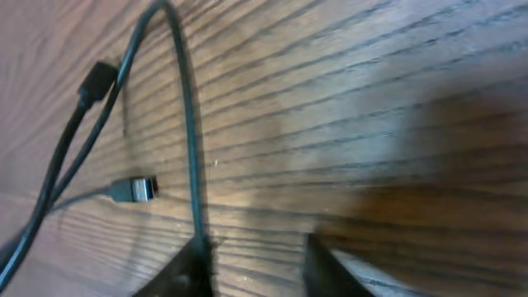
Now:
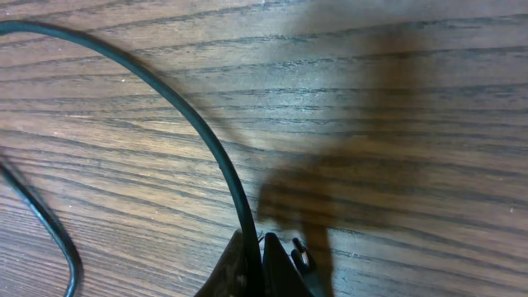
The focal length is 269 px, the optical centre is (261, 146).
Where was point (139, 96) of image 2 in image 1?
[493, 146]
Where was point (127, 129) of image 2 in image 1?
[459, 195]
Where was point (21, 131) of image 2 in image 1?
[274, 210]
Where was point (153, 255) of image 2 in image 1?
out of view
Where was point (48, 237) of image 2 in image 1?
out of view
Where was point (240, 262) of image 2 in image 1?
on the gripper
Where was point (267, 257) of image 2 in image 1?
on the gripper
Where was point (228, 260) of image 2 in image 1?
on the gripper
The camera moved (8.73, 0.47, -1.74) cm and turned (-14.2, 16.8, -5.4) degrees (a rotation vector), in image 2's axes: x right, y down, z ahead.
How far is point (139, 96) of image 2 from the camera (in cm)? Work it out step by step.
Same point in image 1: (493, 146)
Lens distortion: small
Without the rotation = (493, 146) rotated by (14.2, -16.8, 5.4) degrees = (386, 99)
Parallax in x = 386 - 139 = 247 px
Pixels from centre = 386 - 261 = 125 px
Depth = (focal length × move right - pixels from centre × move ahead) / parallax = (269 × 8.73 - 125 × (-1.74)) / 247 = (2348.37 - (-217.5)) / 247 = 2565.87 / 247 = 10.4 cm
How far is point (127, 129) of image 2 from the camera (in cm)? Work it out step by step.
Same point in image 1: (459, 195)
Lens distortion: small
Without the rotation = (459, 195) rotated by (14.2, -16.8, 5.4) degrees = (353, 137)
Parallax in x = 353 - 127 = 226 px
Pixels from centre = 353 - 261 = 92 px
Depth = (focal length × move right - pixels from centre × move ahead) / parallax = (269 × 8.73 - 92 × (-1.74)) / 226 = (2348.37 - (-160.08)) / 226 = 2508.45 / 226 = 11.1 cm
